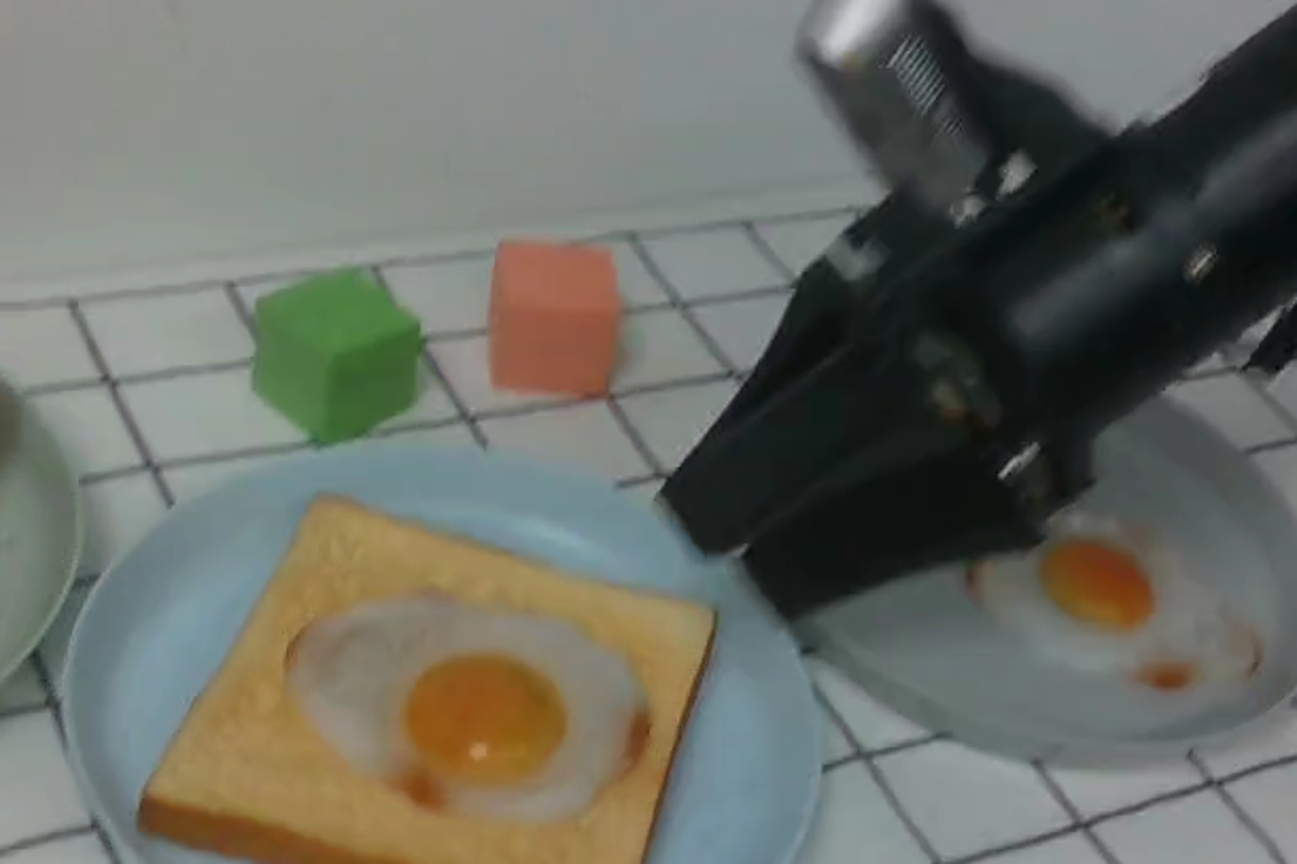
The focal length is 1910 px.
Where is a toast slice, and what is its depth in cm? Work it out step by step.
Position in the image: (262, 801)
Opposite edges: (223, 663), (663, 792)
Span in pixels = sqrt((663 - 223)**2 + (792 - 663)**2) = 459 px
Physical span ~ 11.4 cm
Depth = focal length * physical span / span in pixels = 1910 * 11.4 / 459 = 47.4 cm
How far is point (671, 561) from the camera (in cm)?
54.6
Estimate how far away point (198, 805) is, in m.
0.442
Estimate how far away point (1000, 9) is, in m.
0.717
